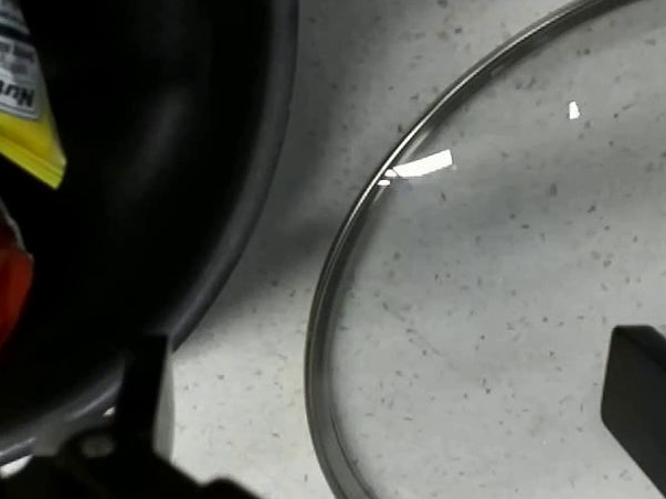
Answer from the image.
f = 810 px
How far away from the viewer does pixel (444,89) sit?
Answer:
263 mm
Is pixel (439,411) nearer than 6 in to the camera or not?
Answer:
no
